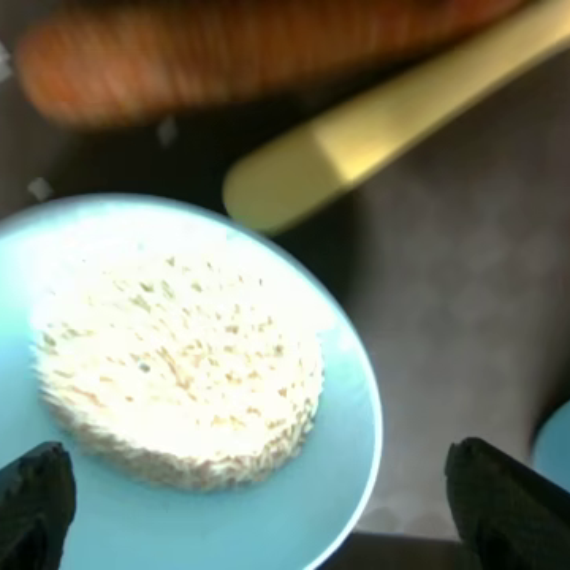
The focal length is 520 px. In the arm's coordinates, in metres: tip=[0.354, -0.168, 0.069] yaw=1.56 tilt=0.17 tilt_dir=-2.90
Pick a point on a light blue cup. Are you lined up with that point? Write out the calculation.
Light blue cup: pixel (274, 524)
Spot straight below the gripper: (261, 341)
Offset right in the image ≈ 0.006 m
Offset up in the image ≈ -0.054 m
Image right, in the arm's axes = (cos(yaw), sin(yaw)) = (cos(1.56), sin(1.56)) = (0.011, 1.000)
Image up, in the arm's axes = (-sin(yaw), cos(yaw)) = (-1.000, 0.011)
Move = offset right × image right + offset up × image up = 0.006 × (0.011, 1.000) + (-0.054) × (-1.000, 0.011) = (0.054, 0.005) m
New position = tip + move = (0.354, -0.168) + (0.054, 0.005) = (0.408, -0.163) m
Distance to move = √(0.054² + 0.005²) = 0.054 m
Lined up (within 0.02 m)? 0.054 ≥ 0.02, so no
